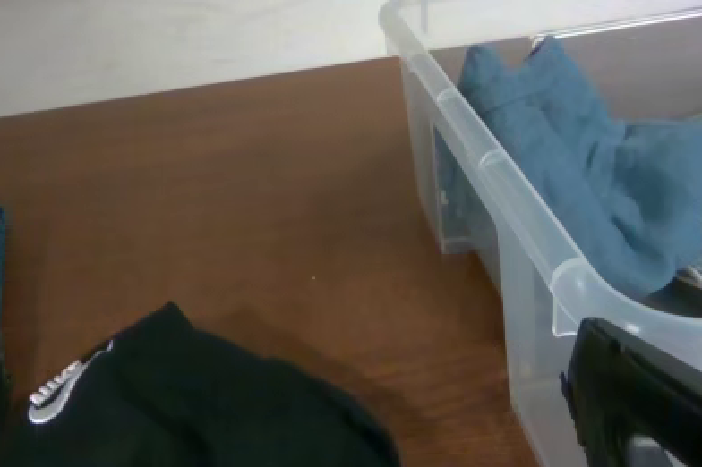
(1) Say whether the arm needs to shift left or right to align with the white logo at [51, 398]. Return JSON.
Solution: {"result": "left"}
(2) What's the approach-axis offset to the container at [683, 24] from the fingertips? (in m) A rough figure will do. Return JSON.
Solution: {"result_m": 0.29}
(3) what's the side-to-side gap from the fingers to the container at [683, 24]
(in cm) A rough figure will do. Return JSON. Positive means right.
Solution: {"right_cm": 24}
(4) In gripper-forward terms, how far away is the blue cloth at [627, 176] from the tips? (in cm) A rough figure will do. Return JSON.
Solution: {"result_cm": 19}
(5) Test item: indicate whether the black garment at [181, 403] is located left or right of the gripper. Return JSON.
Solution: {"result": "left"}
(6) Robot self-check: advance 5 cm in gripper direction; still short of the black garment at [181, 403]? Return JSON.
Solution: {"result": true}
